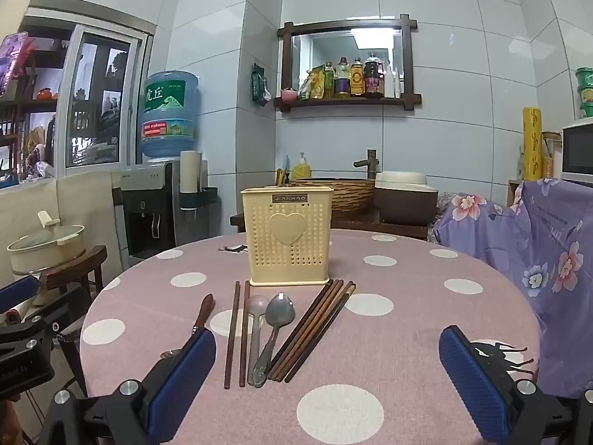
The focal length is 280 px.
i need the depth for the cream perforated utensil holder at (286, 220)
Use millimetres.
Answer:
418 millimetres.
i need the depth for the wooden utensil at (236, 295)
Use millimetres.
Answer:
406 millimetres.
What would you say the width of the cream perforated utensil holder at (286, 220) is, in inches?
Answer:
5.1 inches.
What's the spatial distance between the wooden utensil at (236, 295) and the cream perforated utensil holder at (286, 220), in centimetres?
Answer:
13.9 centimetres.
